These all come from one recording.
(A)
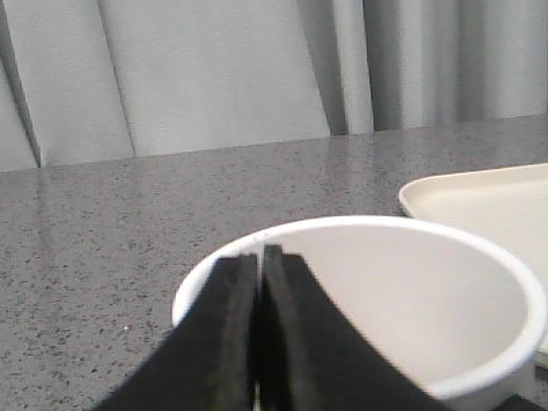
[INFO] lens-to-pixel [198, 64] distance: 24.2 inches
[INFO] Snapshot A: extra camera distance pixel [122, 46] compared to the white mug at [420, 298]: 15.8 inches
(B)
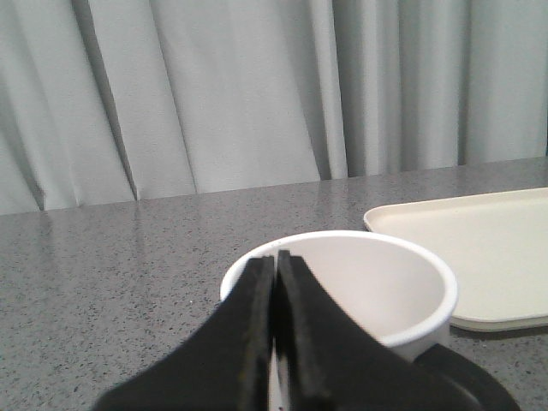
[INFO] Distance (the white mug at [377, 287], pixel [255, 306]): 5.2 inches
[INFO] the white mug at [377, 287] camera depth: 8.1 inches
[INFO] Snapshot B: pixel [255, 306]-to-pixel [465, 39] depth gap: 21.8 inches
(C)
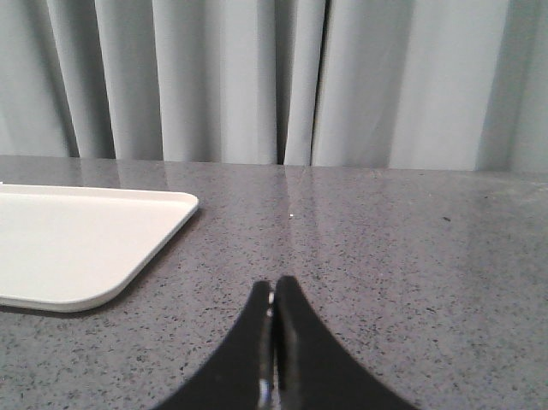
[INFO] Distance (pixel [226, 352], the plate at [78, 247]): 13.9 inches
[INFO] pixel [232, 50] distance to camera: 24.5 inches
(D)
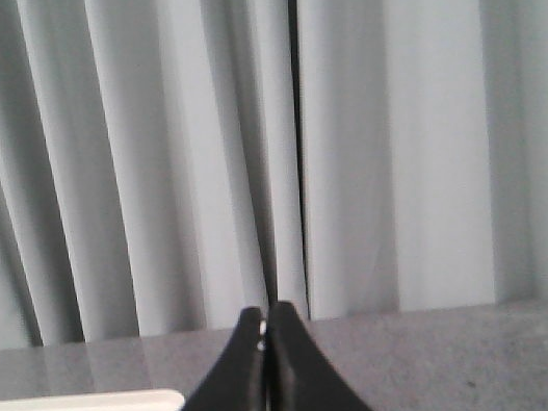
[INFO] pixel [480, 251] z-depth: 25.7 inches
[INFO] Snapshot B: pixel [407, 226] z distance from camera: 17.1 inches
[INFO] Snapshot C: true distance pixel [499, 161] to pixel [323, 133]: 10.6 inches
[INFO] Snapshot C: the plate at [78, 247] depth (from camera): 15.2 inches
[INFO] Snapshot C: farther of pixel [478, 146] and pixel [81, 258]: pixel [478, 146]
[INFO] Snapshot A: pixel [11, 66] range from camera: 23.7 inches
